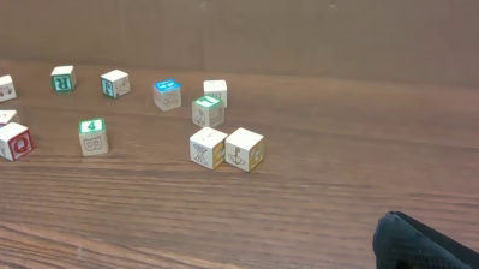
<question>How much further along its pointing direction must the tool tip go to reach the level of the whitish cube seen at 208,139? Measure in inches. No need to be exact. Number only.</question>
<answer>11</answer>
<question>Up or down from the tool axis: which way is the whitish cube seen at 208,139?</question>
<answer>down</answer>
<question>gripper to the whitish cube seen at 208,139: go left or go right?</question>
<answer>right</answer>
